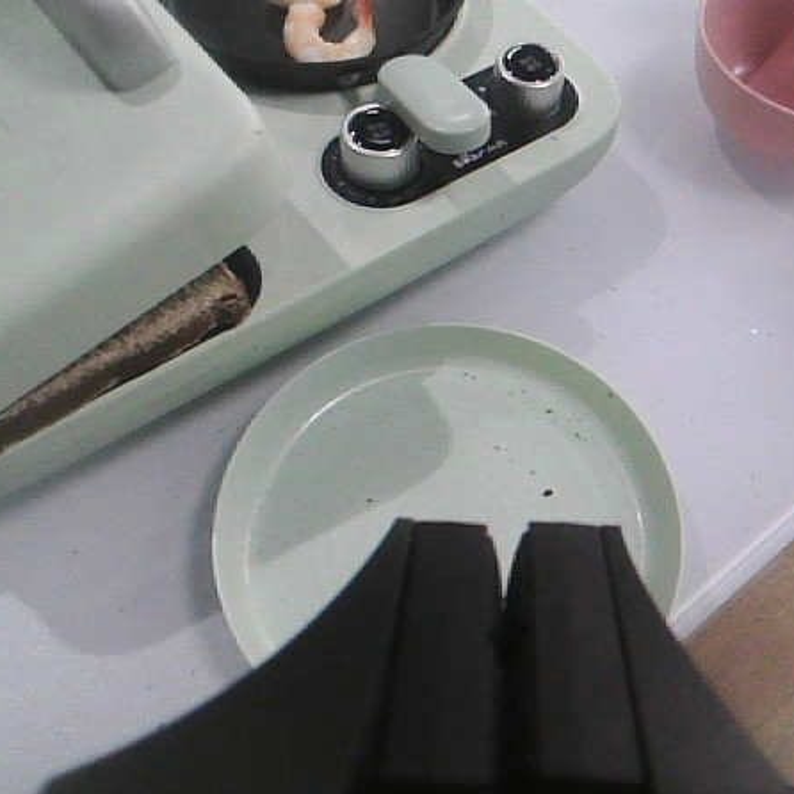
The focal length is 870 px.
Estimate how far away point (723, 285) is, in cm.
45.4
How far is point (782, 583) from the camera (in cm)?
123.4
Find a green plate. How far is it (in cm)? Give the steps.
Position in the image: (365, 444)
Endpoints: (216, 509), (662, 458)
Size in pixels = sqrt((662 - 216)^2 + (509 - 458)^2) = 449 px
Actual size: about 18.3 cm
Distance from the camera = focal length * actual size / size in pixels = 870 * 18.3 / 449 = 35.5 cm
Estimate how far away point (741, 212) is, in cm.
48.3
